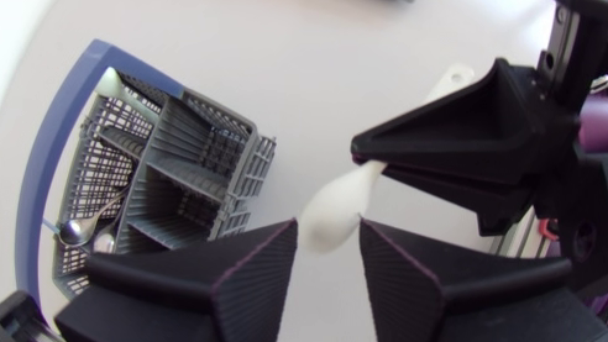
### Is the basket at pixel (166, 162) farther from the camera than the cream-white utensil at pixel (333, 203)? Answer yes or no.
yes

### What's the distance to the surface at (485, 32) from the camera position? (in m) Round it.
about 0.32 m

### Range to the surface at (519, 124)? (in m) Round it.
about 0.08 m

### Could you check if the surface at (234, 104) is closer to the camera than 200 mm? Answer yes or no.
no

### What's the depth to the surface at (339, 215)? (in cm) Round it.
about 11 cm

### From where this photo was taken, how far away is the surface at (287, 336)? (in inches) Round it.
about 11 in

